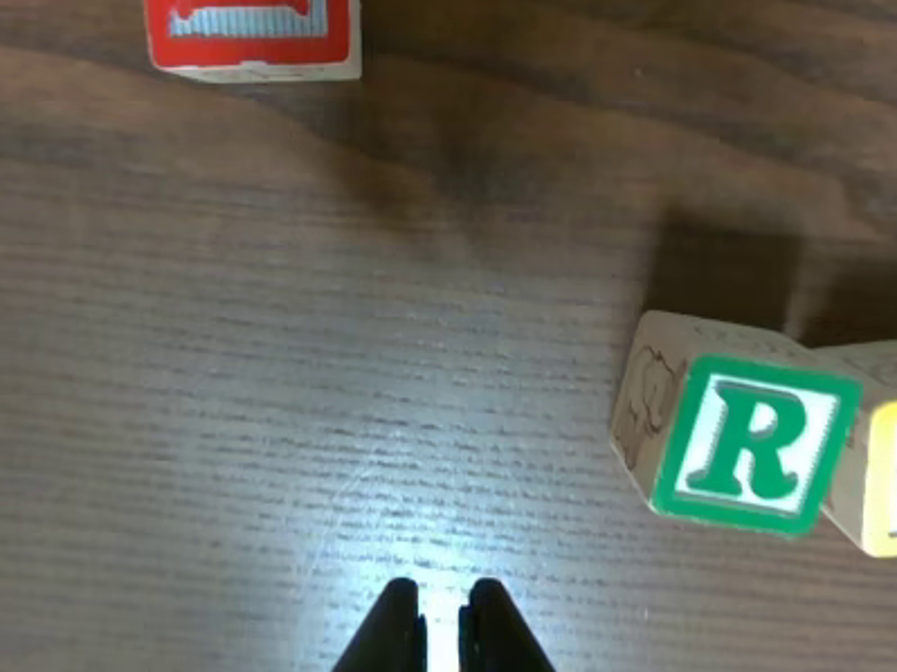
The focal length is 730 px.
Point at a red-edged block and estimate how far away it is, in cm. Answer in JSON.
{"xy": [255, 16], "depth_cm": 10.2}
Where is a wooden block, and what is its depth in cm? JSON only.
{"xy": [729, 416], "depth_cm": 12.1}
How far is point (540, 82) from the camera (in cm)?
13.3
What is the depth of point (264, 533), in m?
0.159
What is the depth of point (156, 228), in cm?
14.0
